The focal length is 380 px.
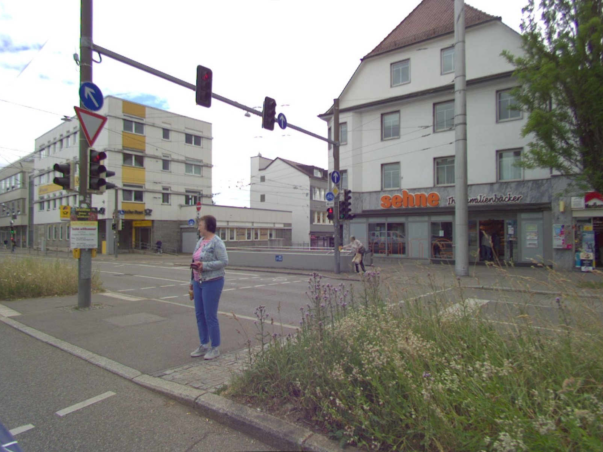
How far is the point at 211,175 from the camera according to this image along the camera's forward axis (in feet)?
145

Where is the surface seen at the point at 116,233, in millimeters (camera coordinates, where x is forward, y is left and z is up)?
(31305, 15885, -624)

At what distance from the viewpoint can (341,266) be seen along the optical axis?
17.3 metres

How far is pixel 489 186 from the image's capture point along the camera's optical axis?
19.7 m

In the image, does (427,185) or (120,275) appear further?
(427,185)

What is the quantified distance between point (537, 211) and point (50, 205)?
50.6 m

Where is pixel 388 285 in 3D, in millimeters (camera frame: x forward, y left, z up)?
(13182, -2975, -2003)

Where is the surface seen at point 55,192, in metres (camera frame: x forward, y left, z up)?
(44.47, 30.37, 3.99)

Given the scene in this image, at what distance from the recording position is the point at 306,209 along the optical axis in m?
56.5

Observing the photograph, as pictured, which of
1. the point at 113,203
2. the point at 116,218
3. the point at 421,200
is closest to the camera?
the point at 421,200

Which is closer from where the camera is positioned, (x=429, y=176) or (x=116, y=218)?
(x=429, y=176)

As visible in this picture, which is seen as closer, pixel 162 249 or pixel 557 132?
pixel 557 132

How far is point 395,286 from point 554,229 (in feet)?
30.2

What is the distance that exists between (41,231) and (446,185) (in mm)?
50373

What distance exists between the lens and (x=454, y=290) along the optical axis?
38.4 ft

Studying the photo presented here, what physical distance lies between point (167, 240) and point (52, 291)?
1248 inches

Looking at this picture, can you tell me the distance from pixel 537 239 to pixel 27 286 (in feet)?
66.3

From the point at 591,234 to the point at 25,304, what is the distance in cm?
2005

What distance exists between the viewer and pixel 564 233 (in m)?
16.8

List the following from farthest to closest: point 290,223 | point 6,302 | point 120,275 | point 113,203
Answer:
point 290,223
point 113,203
point 120,275
point 6,302

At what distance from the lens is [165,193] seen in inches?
1553

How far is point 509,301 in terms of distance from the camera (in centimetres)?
949

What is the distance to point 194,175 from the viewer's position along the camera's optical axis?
42622 mm
